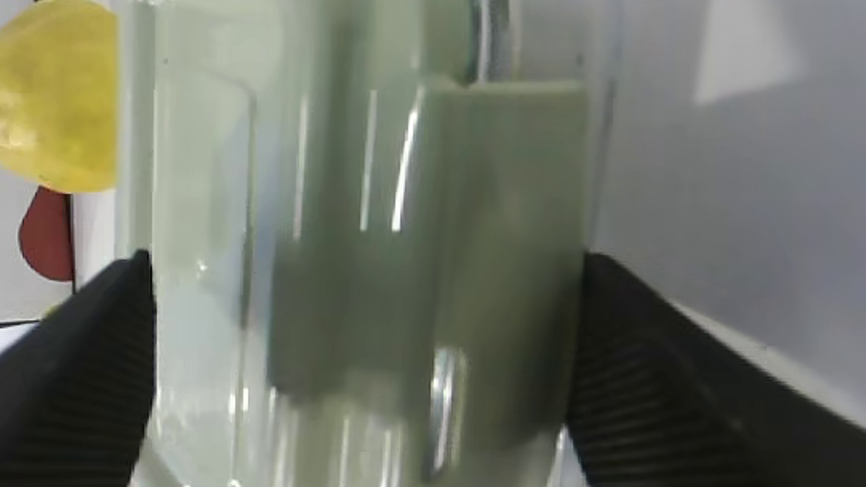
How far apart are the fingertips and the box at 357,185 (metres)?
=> 0.029 m
